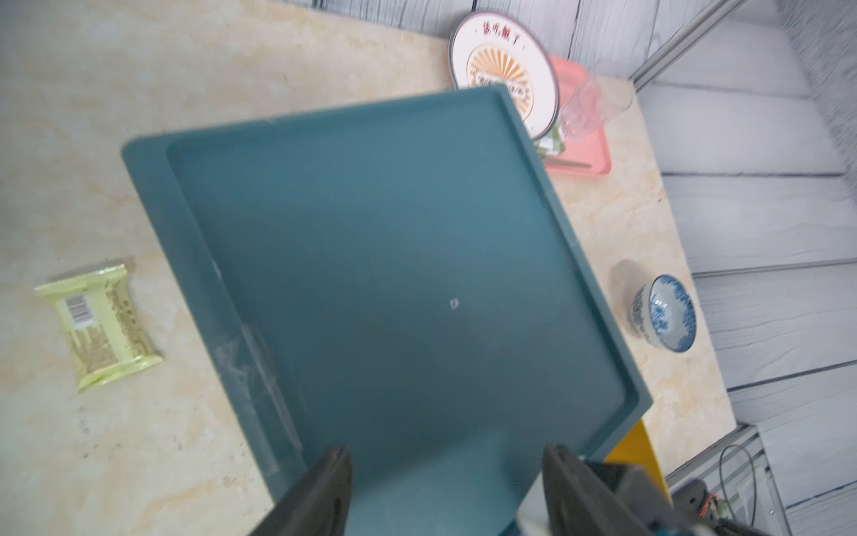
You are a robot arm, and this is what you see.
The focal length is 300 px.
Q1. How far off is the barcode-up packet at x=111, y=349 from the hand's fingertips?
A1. 30.7 centimetres

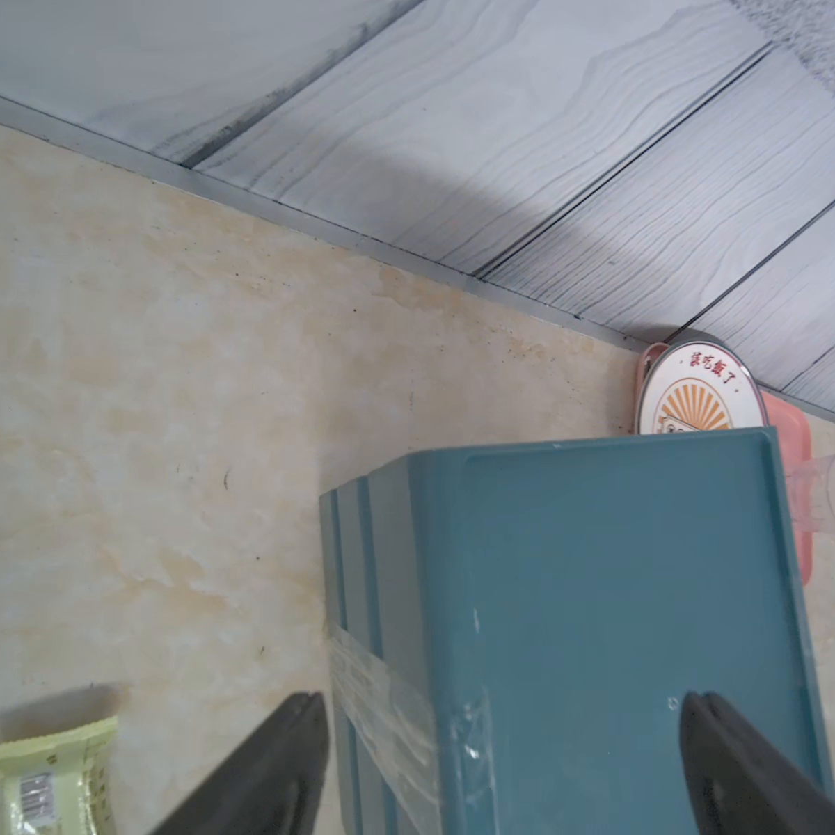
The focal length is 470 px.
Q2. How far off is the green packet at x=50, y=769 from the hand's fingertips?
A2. 29.3 centimetres

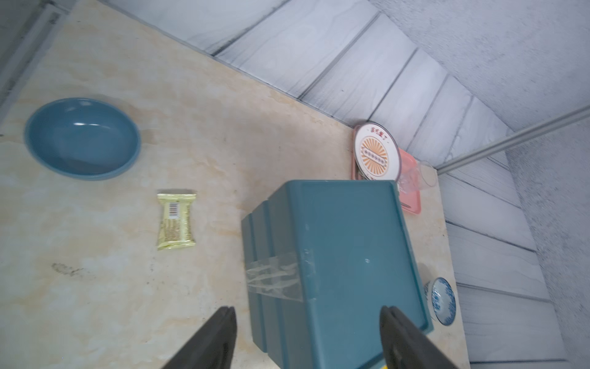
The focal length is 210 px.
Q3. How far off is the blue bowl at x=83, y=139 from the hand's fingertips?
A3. 42.4 centimetres

